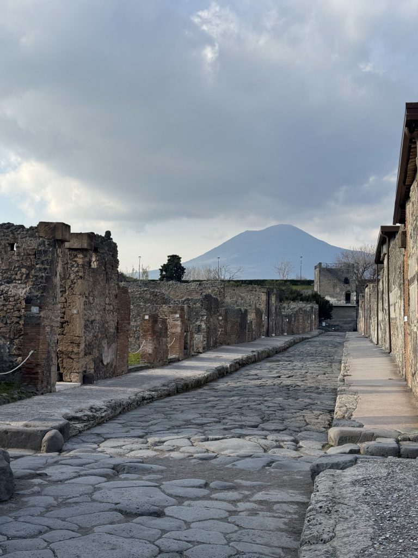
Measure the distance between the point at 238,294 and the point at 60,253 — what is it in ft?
82.7

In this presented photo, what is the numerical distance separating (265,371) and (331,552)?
11.4 meters

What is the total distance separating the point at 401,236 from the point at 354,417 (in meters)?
5.43

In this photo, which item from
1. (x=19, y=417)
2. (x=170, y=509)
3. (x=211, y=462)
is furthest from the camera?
(x=19, y=417)

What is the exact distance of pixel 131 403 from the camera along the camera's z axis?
8211 mm

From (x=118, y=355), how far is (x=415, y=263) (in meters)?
6.04

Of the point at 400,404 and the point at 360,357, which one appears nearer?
the point at 400,404

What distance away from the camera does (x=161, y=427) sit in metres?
6.69

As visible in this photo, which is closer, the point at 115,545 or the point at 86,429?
the point at 115,545

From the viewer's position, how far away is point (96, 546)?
299 centimetres

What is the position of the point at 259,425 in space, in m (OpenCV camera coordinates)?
(0.57, 1.65, 6.79)

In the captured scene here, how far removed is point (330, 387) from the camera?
11.0 m

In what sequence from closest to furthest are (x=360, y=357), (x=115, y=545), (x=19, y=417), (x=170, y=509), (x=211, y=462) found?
(x=115, y=545)
(x=170, y=509)
(x=211, y=462)
(x=19, y=417)
(x=360, y=357)

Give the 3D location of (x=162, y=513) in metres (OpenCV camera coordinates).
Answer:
(-0.28, 1.40, 3.58)

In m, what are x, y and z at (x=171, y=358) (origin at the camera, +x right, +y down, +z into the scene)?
(-0.93, 2.00, 15.07)

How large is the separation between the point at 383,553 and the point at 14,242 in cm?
799

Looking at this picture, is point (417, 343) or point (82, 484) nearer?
point (82, 484)

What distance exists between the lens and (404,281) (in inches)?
447

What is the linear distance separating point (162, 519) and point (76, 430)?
3.07 m

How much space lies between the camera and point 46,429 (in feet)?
18.4

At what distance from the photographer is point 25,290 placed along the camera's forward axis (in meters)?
9.12

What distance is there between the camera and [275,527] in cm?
342

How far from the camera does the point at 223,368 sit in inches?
528
